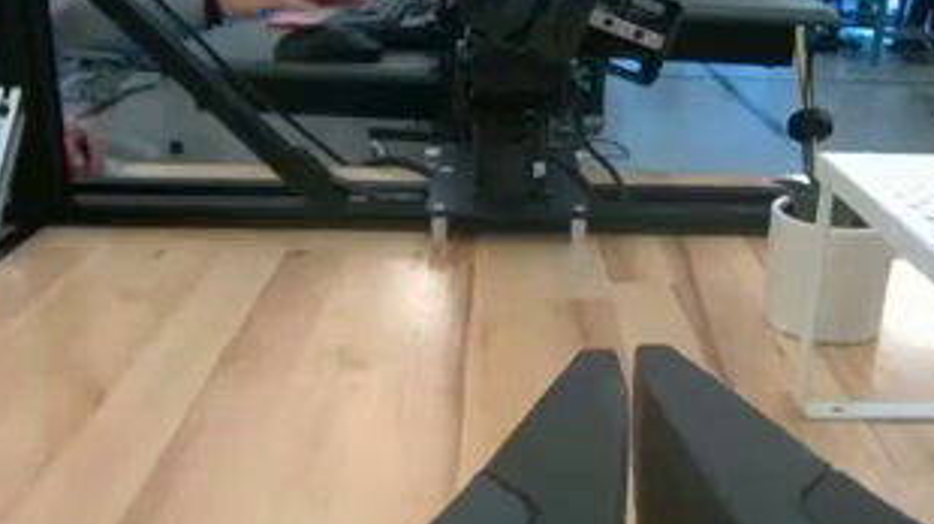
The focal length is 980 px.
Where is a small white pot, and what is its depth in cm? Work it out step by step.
Location: (857, 287)
Endpoints: (765, 262), (887, 285)
Size in pixels = √((887 - 765)² + (285 - 262)²) = 124 px
Actual size ≈ 7.2 cm
Distance from the camera = focal length · actual size / size in pixels = 980 · 7.2 / 124 = 56.9 cm
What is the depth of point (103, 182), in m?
0.791
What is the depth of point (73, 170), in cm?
77.2
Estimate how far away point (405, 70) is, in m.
1.078
